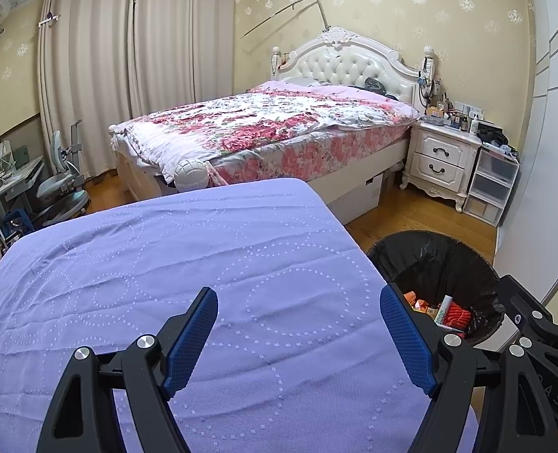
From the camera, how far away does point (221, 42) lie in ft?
8.355

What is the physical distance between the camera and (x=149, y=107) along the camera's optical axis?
7.733 feet

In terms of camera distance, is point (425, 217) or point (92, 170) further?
point (92, 170)

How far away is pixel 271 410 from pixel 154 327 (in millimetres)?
144

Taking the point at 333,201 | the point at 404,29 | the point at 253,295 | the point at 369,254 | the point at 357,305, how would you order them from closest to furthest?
the point at 357,305
the point at 253,295
the point at 369,254
the point at 333,201
the point at 404,29

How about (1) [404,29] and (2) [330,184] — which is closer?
(2) [330,184]

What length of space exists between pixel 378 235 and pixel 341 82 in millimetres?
1655

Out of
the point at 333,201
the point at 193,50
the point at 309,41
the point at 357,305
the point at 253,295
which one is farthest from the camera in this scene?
the point at 193,50

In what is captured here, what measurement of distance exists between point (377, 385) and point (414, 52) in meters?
2.407

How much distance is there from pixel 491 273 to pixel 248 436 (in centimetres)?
47.6

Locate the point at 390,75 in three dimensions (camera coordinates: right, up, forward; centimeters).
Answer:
(96.0, 135.1, 175.6)

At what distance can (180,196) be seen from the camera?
17.95 inches

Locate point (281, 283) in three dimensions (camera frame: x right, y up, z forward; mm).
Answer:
(3, -62, 269)

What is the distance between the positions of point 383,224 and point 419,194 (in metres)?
0.600

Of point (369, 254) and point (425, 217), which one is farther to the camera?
point (425, 217)

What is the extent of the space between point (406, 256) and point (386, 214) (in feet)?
3.919

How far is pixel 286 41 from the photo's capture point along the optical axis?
7.986 feet

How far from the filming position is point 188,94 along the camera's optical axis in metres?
2.629

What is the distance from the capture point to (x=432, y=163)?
153.0cm

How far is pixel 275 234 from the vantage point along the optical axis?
0.342m

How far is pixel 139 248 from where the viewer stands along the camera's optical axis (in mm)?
331

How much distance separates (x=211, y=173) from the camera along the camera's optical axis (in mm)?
655

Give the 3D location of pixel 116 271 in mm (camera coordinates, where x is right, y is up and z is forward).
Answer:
(-226, -61, 290)
